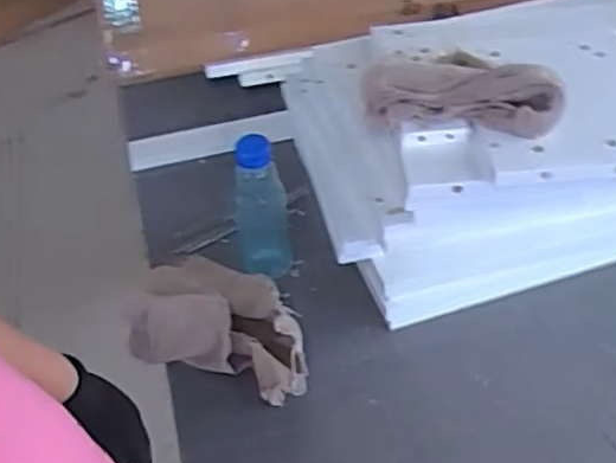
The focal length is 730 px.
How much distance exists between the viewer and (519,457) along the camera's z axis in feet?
2.380

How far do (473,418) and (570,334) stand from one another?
0.158 metres

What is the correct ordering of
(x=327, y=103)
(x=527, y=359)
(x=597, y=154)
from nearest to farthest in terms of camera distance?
1. (x=597, y=154)
2. (x=527, y=359)
3. (x=327, y=103)

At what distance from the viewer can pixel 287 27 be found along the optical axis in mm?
1295

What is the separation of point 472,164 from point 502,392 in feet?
0.822

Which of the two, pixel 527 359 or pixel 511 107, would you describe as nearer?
pixel 511 107

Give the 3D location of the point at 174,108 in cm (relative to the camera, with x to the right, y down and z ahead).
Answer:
(-21.1, -19.5, 115.6)

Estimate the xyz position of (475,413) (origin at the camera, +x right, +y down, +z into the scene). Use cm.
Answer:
(17.7, 19.3, 76.7)

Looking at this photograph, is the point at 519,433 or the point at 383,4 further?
the point at 383,4

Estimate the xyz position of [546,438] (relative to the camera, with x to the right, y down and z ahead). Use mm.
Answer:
(245, 212, 741)

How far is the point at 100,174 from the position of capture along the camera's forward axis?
7.569ft

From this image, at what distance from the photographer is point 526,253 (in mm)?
843

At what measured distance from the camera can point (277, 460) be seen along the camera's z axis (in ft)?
2.390

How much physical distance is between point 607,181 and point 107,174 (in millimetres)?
1842

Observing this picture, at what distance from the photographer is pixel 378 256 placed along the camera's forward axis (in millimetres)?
810

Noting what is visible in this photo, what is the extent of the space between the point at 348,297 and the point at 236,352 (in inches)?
6.12

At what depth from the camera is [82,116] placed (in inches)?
90.63

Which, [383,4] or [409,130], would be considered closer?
[409,130]

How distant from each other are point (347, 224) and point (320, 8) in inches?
24.86

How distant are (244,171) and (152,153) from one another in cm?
31.5

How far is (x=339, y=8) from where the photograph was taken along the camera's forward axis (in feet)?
4.311

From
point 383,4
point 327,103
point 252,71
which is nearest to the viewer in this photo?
point 327,103

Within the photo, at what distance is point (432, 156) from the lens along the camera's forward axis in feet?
2.491
